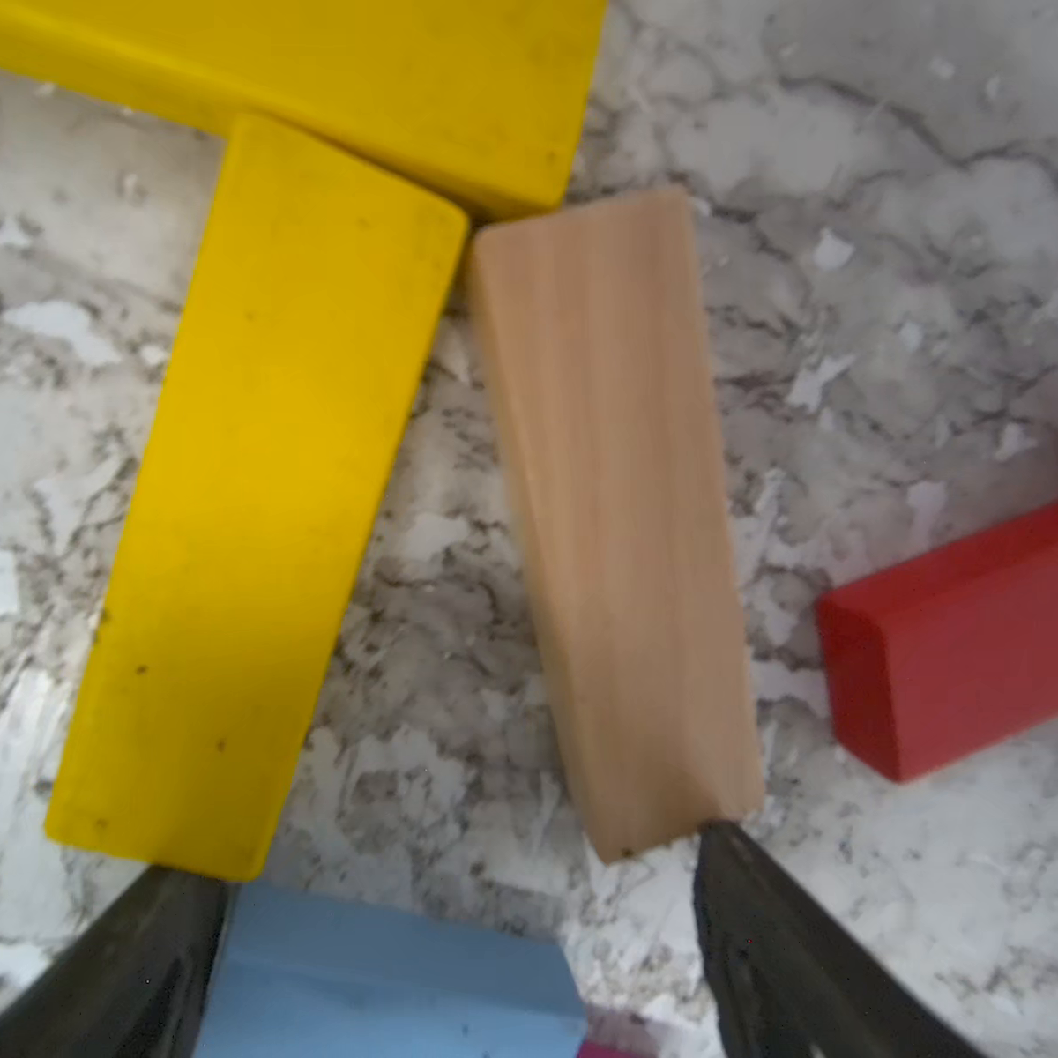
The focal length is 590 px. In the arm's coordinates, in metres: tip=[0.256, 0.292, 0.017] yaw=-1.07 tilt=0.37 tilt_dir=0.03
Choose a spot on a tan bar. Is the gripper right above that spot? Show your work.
Tan bar: at (611, 522)
Going straight down, the gripper lands at: (439, 828)
Error right in the image ≈ 0.022 m
Error up in the image ≈ 0.052 m
Image right, in the arm's axes = (cos(yaw), sin(yaw)) = (cos(-1.07), sin(-1.07)) = (0.480, -0.877)
Image up, in the arm's axes = (-sin(yaw), cos(yaw)) = (0.877, 0.480)
Move = error right × image right + error up × image up = 0.022 × (0.480, -0.877) + 0.052 × (0.877, 0.480) = (0.056, 0.006) m
New position = tip + move = (0.256, 0.292) + (0.056, 0.006) = (0.312, 0.298) m
Length of the move = √(0.056² + 0.006²) = 0.056 m
Lined up (within 0.02 m)? 0.056 ≥ 0.02, so no
